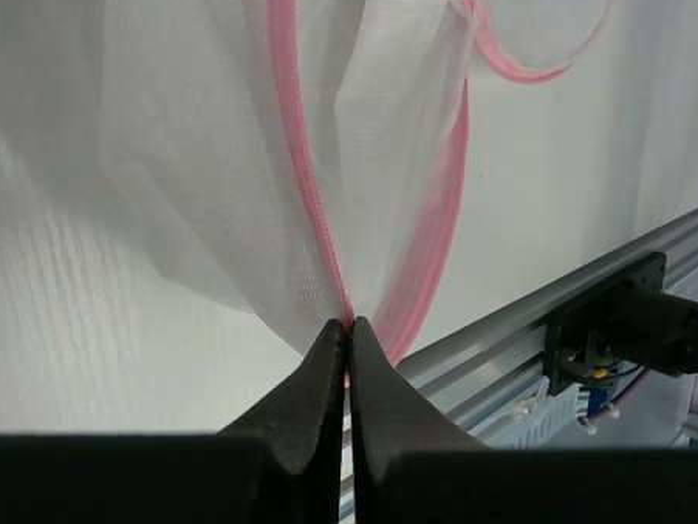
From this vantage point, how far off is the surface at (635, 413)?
From the lens, the surface at (635, 413) is about 632 millimeters away.
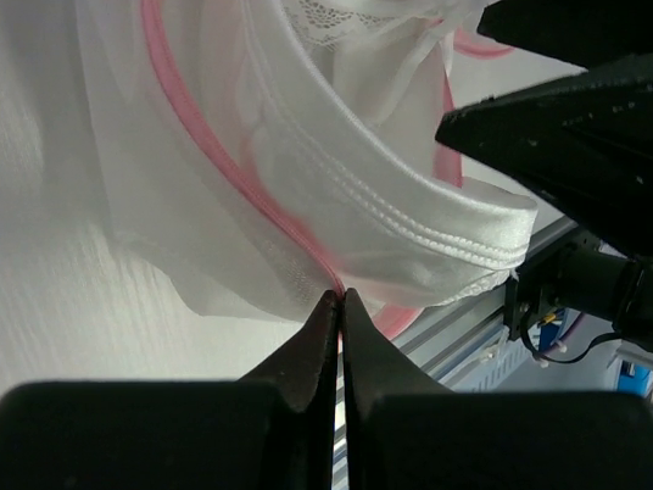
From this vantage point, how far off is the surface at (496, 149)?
From the lens, the surface at (496, 149) is about 156 millimeters away.
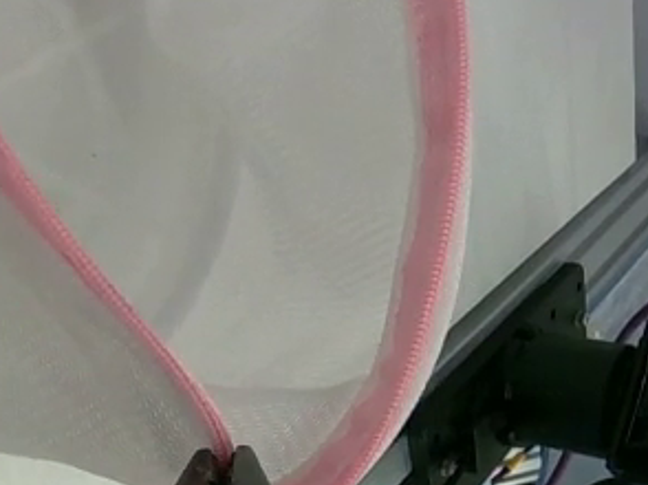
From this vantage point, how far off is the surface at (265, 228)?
From the lens, the surface at (265, 228) is about 270 millimeters away.
